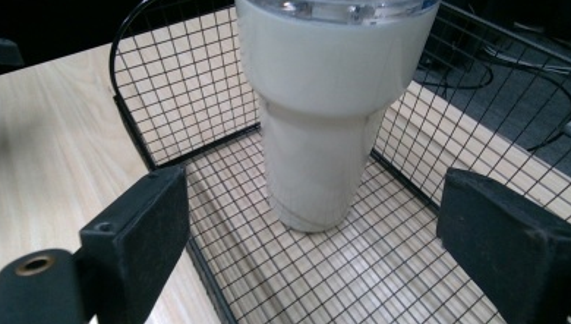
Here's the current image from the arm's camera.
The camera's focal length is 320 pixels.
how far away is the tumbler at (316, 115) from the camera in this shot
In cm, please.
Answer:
Approx. 15.8 cm.
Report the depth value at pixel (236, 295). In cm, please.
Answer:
Approx. 24.7 cm.
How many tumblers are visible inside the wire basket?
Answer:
One tumbler.
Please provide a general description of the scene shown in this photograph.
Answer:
A white tumbler with a clear lid stands inside a black wire mesh basket, which rests on a light wood-grain surface. Two dark gripper fingers extend into view from the lower left and the right. Dark cables can be seen in the background at the upper right.
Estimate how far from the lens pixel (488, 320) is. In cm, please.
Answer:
Approx. 23.7 cm.
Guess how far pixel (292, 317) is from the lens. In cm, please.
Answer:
Approx. 23.7 cm.
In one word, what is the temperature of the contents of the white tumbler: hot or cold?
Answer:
Indeterminable.
